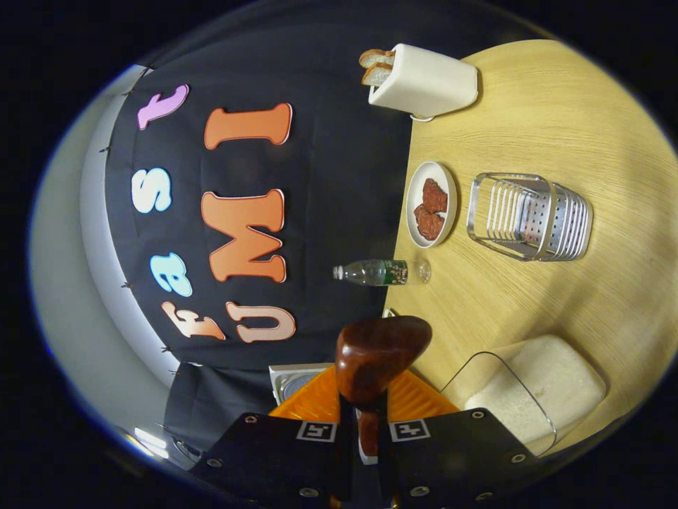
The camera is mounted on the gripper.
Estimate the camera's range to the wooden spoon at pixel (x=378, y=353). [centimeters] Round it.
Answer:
Close to 7 centimeters.
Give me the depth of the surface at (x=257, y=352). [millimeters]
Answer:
1075 millimeters.
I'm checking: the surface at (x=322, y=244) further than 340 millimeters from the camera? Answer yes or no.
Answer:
Yes.
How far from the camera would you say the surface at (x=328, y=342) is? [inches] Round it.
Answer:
Roughly 43 inches from the viewpoint.
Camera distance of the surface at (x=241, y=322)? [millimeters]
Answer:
955 millimeters or so.
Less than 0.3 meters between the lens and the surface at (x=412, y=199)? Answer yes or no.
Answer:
No.
